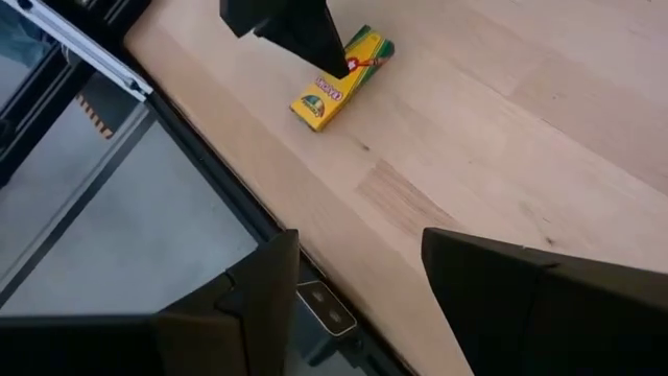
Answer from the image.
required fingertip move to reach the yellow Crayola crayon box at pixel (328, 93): 1.6 cm to the left, 2.8 cm up, 20.8 cm forward
